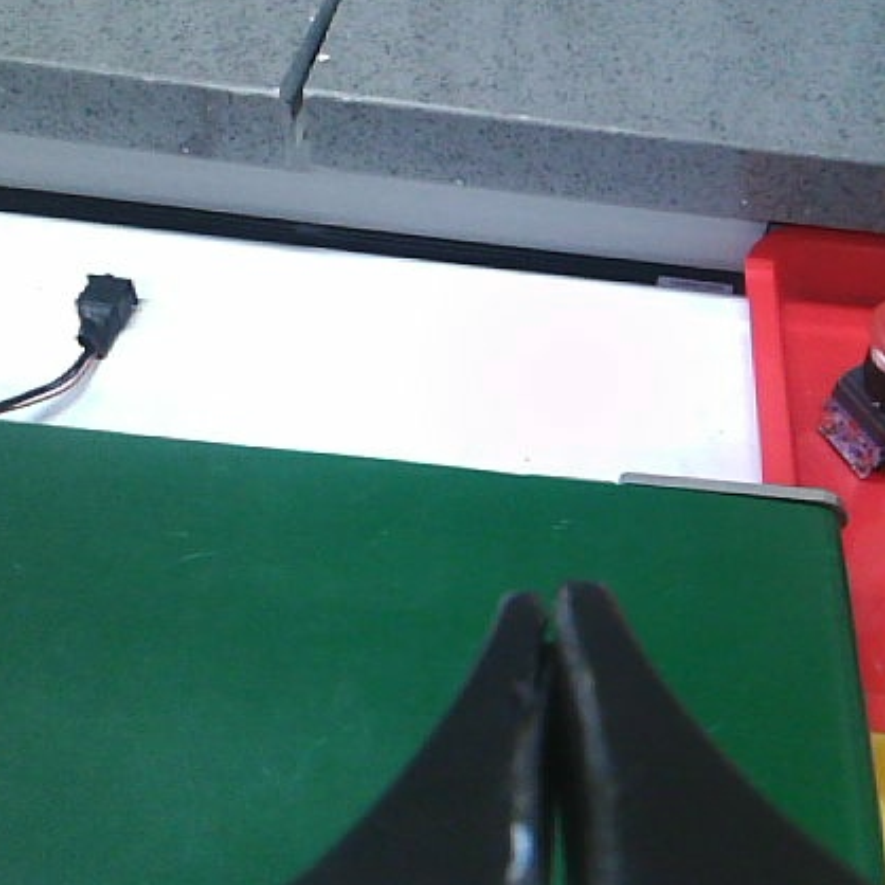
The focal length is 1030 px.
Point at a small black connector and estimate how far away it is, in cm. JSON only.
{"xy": [106, 303], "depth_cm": 47.4}
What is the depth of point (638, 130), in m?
0.454
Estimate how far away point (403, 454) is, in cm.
44.9
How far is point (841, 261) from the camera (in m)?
0.498
